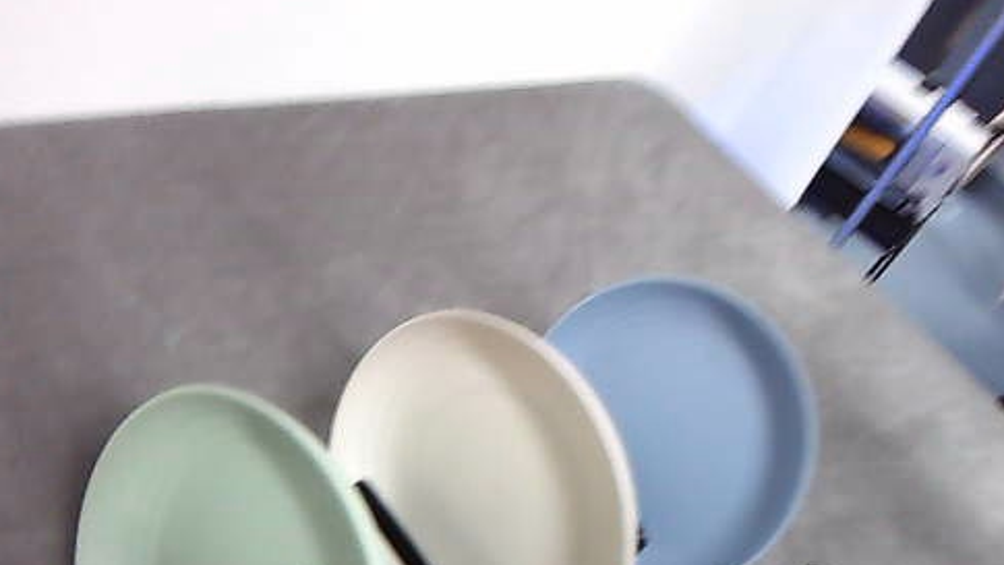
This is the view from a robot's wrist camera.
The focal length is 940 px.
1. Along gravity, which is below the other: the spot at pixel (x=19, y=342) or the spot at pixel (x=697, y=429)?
The spot at pixel (x=19, y=342)
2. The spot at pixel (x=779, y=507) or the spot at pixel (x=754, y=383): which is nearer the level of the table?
The spot at pixel (x=779, y=507)
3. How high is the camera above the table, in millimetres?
486 mm
